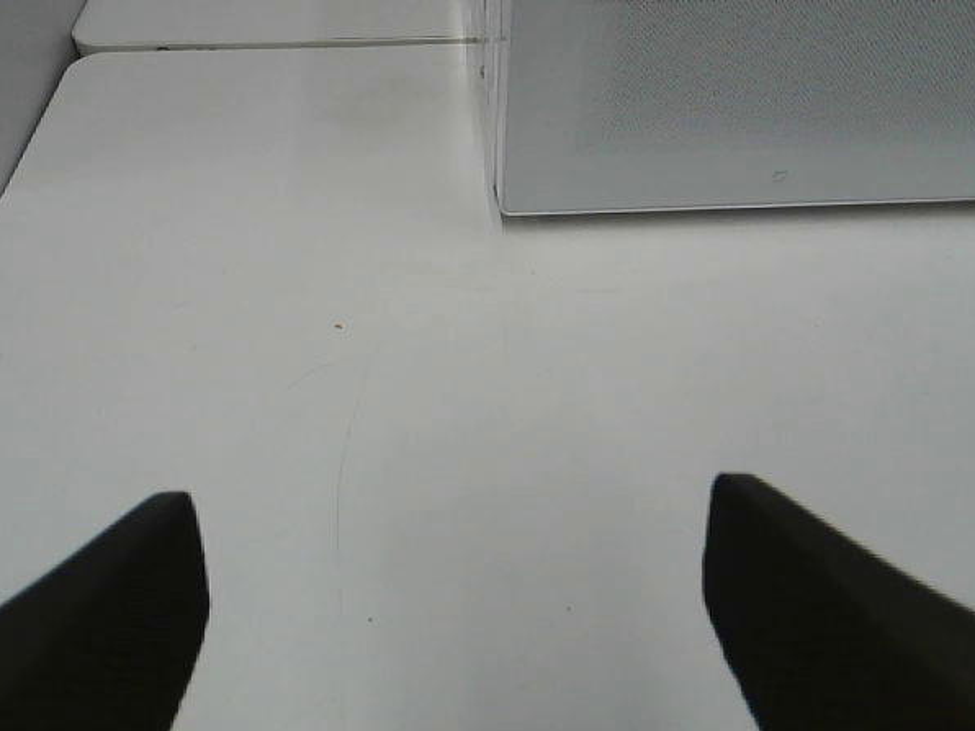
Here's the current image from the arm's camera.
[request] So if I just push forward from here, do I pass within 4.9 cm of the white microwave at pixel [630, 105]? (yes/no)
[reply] no
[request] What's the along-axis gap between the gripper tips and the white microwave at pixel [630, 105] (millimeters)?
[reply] 386
